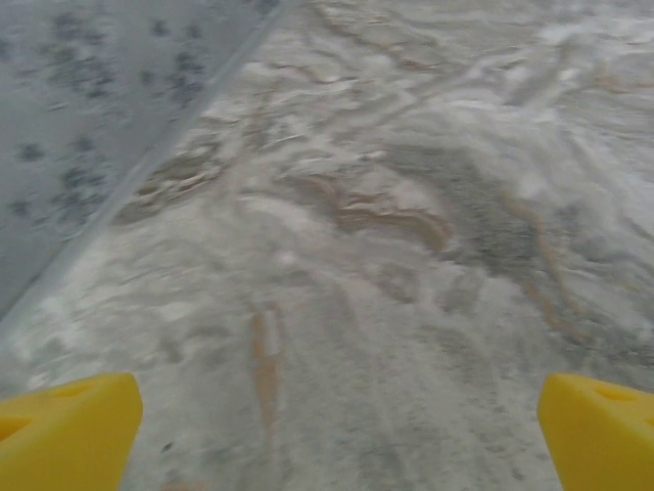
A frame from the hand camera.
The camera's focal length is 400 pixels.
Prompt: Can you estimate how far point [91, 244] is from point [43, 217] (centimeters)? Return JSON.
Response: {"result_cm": 7.2}

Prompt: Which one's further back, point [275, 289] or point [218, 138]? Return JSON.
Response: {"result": "point [218, 138]"}

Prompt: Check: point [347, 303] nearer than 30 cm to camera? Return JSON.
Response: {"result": true}

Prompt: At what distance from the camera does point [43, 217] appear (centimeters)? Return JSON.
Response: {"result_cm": 24.3}

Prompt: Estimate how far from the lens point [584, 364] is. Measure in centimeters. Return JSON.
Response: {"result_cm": 14.2}

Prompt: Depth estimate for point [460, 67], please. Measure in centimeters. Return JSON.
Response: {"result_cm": 22.1}

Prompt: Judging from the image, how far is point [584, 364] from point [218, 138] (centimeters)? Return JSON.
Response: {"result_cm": 20.1}

